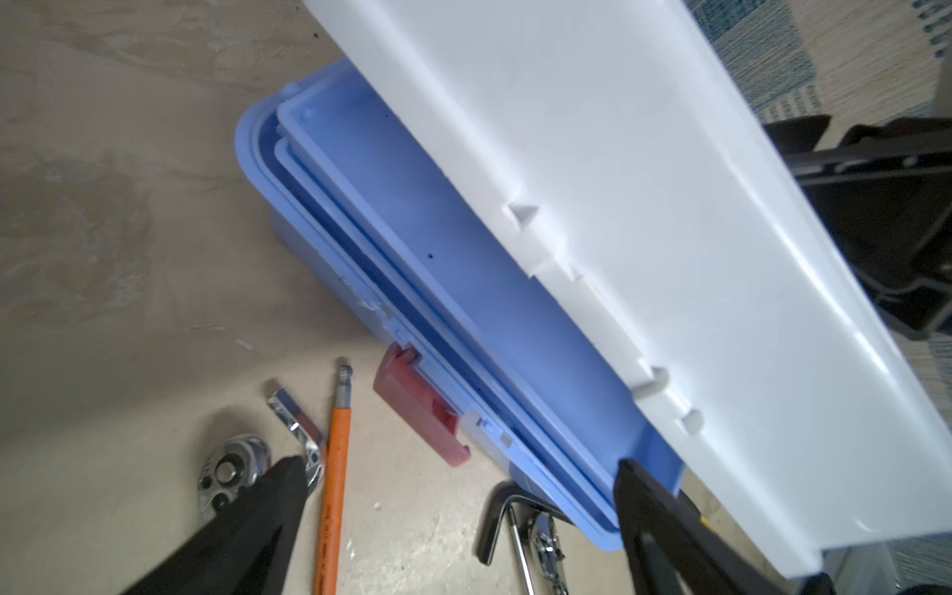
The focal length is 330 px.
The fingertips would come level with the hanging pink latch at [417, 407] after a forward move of 49 mm.
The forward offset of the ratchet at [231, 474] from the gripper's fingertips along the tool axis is 38 mm.
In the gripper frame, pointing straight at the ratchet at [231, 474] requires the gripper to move down.
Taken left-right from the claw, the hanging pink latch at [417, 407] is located 16 mm to the left.
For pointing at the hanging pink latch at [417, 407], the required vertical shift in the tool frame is down.
